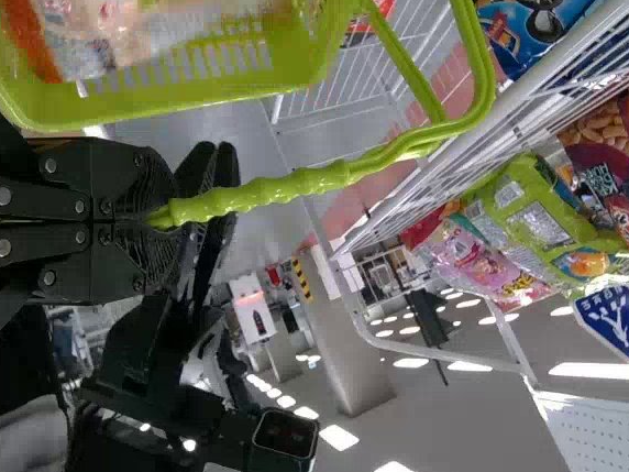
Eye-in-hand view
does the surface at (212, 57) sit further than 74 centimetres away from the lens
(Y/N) N
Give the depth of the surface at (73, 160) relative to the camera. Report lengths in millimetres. 136 millimetres
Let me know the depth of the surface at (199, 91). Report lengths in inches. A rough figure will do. 14 inches
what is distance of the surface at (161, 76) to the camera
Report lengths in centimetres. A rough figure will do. 34 centimetres
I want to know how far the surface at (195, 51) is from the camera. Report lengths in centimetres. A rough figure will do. 34 centimetres
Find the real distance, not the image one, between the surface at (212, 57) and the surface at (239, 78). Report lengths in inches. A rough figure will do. 1 inch
